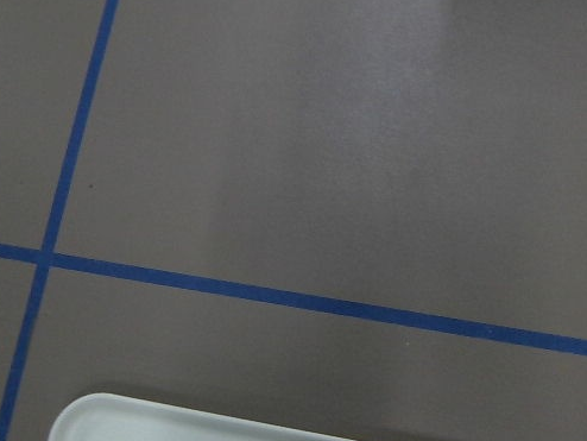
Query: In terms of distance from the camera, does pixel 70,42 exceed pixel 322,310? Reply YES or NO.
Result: YES
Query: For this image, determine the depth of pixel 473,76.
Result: 39.7cm
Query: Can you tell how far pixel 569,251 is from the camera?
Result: 36.3cm
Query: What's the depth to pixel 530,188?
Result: 37.5cm
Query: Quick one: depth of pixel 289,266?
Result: 37.5cm
